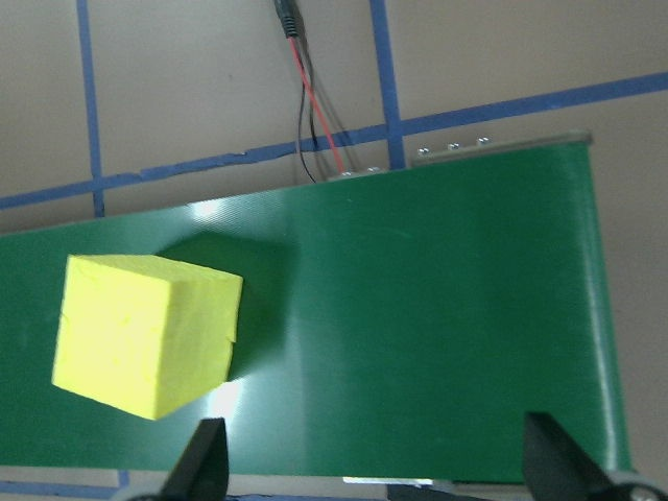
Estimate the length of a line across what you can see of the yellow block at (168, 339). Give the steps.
Physical size ~ 8.4 cm
Edge pixels: (59, 325), (233, 348)
Size in the image = sqrt((233 - 59)**2 + (348 - 325)**2) = 176 px
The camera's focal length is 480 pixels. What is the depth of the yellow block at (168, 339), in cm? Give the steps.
Distance from the camera = focal length * physical size / size in the image = 480 * 8.4 / 176 = 22.9 cm
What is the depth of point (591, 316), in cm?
21.4
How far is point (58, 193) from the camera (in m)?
0.391
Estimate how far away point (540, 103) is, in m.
0.284
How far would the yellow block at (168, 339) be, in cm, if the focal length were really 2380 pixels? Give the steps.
Distance from the camera = focal length * physical size / size in the image = 2380 * 8.4 / 176 = 113.6 cm
